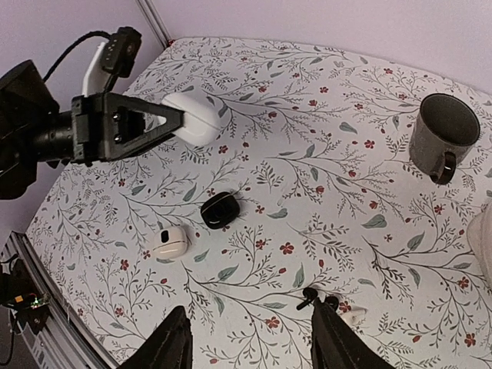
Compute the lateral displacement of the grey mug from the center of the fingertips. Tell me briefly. 28.4 cm to the right or so.
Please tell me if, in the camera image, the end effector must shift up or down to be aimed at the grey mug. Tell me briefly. Up from the camera's view.
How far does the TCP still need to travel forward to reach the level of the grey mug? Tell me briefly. 23.3 cm.
